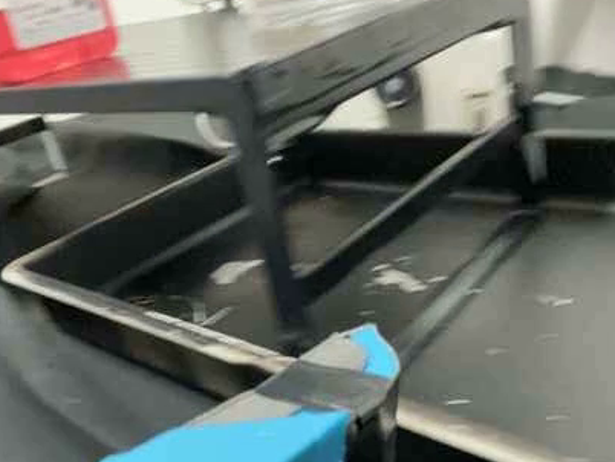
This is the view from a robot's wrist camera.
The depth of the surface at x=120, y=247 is 0.47 m.
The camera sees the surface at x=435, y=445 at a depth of 0.22 m.
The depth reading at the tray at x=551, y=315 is 0.35 m.
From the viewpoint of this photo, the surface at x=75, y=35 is 0.35 m away.
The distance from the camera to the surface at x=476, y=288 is 0.38 m.
